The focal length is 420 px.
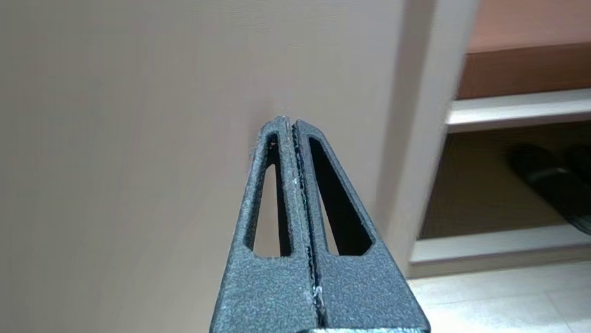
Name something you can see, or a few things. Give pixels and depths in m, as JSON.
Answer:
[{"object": "pale door", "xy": [66, 104], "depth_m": 0.416}]

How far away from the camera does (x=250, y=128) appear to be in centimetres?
48.0

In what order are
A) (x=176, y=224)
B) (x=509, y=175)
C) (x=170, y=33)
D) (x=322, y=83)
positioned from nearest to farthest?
(x=170, y=33)
(x=322, y=83)
(x=176, y=224)
(x=509, y=175)

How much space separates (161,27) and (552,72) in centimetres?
60.0

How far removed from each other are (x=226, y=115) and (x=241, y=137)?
0.116 feet

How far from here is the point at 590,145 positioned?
43.75 inches

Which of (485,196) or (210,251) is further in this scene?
(485,196)

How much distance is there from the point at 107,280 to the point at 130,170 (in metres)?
0.224

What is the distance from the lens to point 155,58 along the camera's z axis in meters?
0.403

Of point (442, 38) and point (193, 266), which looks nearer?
point (442, 38)

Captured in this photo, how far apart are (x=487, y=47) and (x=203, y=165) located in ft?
1.472

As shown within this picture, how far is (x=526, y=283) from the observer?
3.031ft

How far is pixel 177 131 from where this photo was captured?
464 mm

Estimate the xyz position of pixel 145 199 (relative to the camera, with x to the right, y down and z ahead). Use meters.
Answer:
(-0.192, 0.043, 0.522)

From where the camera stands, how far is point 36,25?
35.9 cm

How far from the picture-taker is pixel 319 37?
0.424 metres

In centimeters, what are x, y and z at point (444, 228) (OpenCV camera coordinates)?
(31.5, 13.2, 93.8)

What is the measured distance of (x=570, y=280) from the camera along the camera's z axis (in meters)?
0.938
